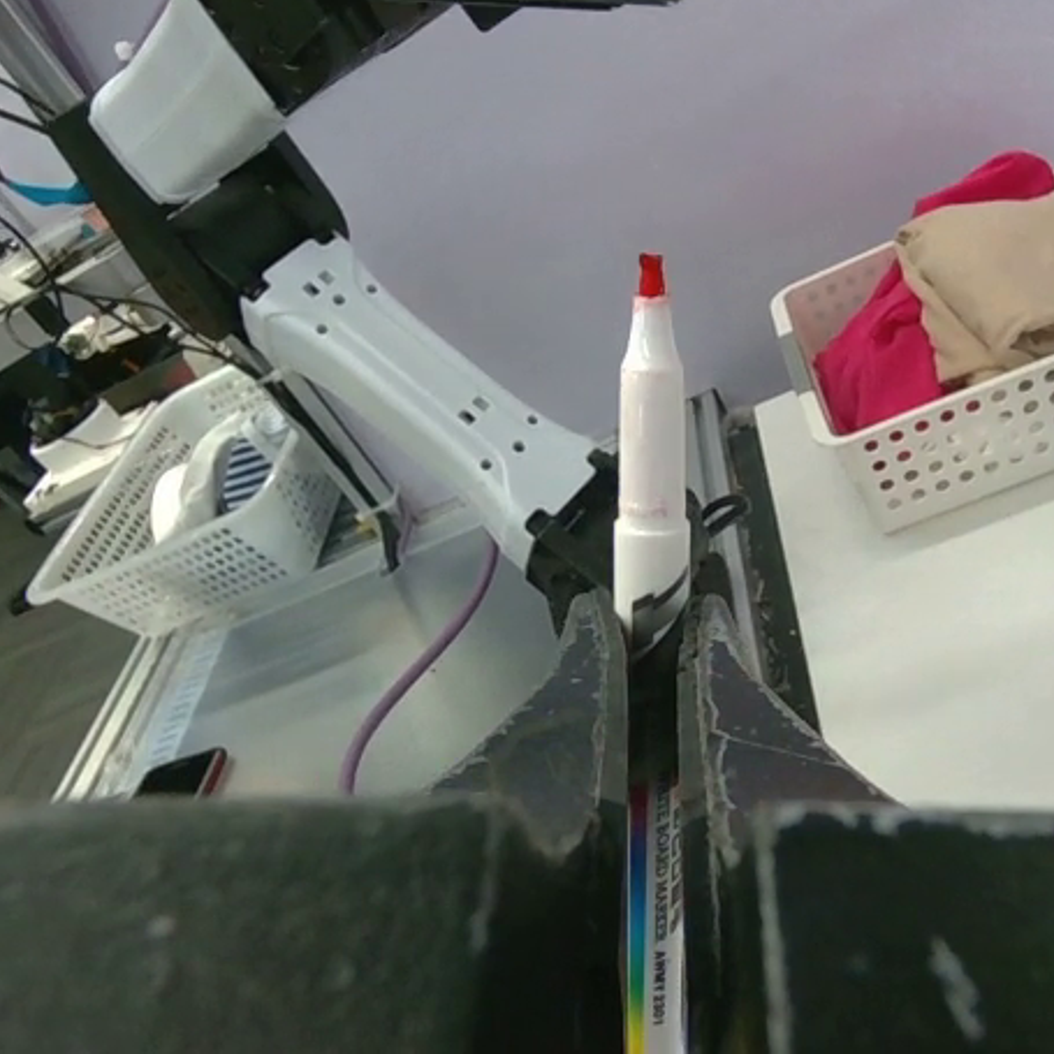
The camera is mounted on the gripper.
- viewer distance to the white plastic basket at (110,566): 33.2in.
